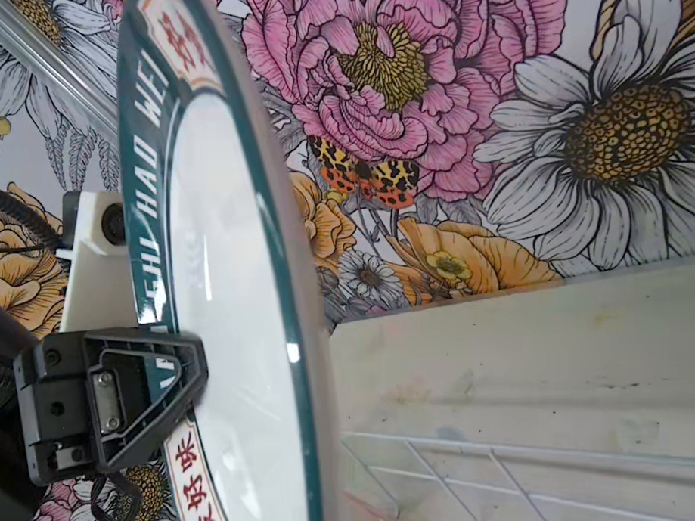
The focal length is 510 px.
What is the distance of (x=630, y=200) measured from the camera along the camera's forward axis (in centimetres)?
52.2

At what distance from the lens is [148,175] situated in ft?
0.748

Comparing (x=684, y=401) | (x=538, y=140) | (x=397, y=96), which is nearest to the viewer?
(x=684, y=401)

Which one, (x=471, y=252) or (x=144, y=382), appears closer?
(x=144, y=382)

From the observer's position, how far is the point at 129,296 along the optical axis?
0.914 ft

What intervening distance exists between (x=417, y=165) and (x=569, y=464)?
34.0 cm

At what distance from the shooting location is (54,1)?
736 mm

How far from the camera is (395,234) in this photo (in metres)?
0.740

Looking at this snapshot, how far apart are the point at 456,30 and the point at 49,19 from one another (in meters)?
0.636

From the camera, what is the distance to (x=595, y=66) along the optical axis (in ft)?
1.481

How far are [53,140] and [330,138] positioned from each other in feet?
1.589

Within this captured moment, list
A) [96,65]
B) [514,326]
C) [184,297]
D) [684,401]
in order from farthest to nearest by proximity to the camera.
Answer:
[96,65] > [514,326] > [684,401] > [184,297]

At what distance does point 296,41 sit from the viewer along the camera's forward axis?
0.583 metres

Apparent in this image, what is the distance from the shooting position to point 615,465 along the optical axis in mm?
413

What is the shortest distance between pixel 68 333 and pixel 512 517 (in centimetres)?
39.3

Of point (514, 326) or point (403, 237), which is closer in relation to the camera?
point (514, 326)

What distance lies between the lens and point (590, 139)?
0.499m

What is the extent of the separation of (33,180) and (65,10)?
0.781ft

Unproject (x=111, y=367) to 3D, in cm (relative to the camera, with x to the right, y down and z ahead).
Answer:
(-11.4, 4.8, 22.8)

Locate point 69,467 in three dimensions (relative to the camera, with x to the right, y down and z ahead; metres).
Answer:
(-0.136, 0.095, 0.224)

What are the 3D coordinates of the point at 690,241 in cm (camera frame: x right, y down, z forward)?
(31.8, -1.1, 52.5)

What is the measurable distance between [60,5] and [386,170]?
0.525 meters

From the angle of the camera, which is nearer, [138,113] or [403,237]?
[138,113]
